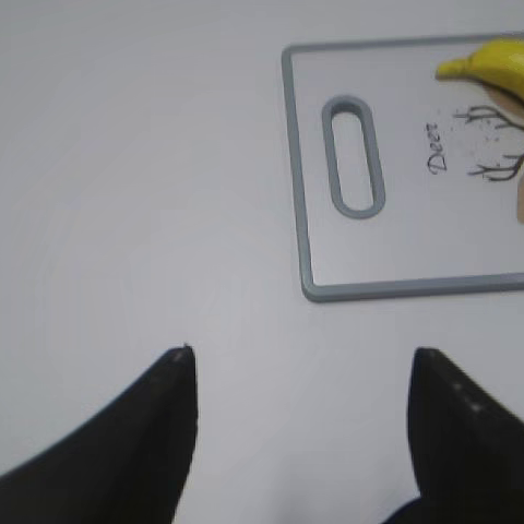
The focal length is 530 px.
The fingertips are 9 in off the work surface.
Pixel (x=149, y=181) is 0 in above the work surface.
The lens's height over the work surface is 14 in.
